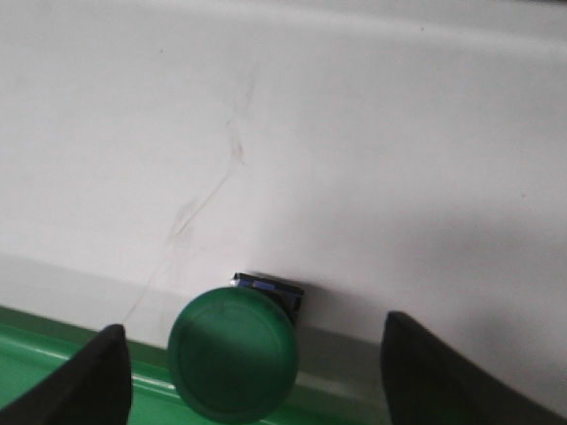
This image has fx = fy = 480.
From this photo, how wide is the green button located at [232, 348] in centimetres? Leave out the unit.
3.7
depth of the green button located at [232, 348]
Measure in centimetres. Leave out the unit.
13.8
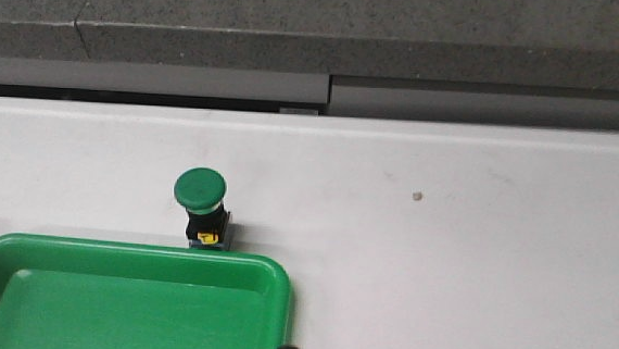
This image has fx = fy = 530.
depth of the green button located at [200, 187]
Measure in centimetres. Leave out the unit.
38.7
